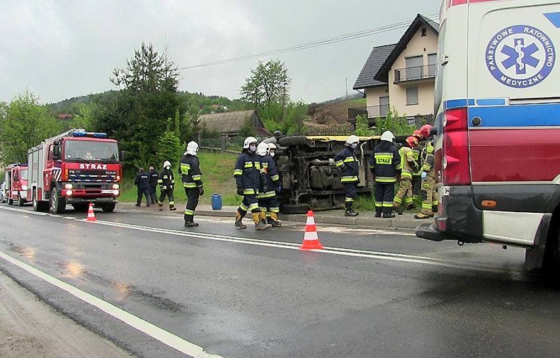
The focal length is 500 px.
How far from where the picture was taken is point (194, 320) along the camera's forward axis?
4.50m

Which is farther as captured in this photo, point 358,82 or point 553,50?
point 358,82

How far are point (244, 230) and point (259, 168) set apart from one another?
55.4 inches

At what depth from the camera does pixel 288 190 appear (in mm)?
13164

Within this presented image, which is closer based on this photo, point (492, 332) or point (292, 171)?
point (492, 332)

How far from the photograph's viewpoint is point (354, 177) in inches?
452

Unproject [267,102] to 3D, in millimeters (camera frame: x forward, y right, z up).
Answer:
(79750, -2040, 12238)

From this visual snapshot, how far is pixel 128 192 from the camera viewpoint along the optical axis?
98.4 feet

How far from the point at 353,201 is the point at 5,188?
98.3 feet

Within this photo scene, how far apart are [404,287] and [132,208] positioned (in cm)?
1888

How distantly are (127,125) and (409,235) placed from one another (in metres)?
25.0

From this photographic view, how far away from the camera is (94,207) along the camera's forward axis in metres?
22.7

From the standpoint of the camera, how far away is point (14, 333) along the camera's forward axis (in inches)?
179

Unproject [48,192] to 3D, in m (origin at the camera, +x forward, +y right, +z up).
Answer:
(19.91, -9.18, -0.55)

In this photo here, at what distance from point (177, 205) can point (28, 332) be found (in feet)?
56.1

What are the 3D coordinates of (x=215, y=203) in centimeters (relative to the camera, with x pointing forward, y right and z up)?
(1736, -222, -87)

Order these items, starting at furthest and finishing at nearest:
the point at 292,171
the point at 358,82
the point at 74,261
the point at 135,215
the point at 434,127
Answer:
1. the point at 358,82
2. the point at 135,215
3. the point at 292,171
4. the point at 74,261
5. the point at 434,127

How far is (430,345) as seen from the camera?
3.58m

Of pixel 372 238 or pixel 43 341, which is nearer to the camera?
pixel 43 341

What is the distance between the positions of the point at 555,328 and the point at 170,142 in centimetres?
2578

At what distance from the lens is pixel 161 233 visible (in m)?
11.0

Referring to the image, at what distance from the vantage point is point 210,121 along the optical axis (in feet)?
220

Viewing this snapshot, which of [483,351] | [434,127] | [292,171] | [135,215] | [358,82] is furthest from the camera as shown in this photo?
[358,82]
